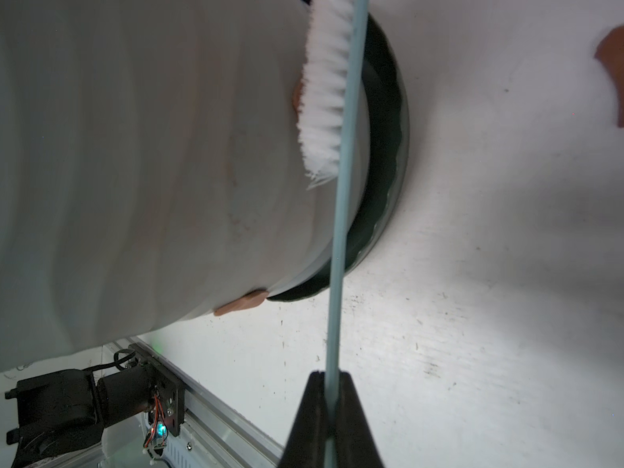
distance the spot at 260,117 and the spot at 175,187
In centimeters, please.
Roughly 4 centimeters in a straight line.
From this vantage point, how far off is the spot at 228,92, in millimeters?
It's 84 millimeters away.
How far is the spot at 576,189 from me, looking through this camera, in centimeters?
It's 12 centimeters away.
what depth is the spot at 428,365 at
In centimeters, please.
Roughly 16 centimeters from the viewpoint.
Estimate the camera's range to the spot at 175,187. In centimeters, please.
8 centimeters, roughly.
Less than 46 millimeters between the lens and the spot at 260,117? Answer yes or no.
No.
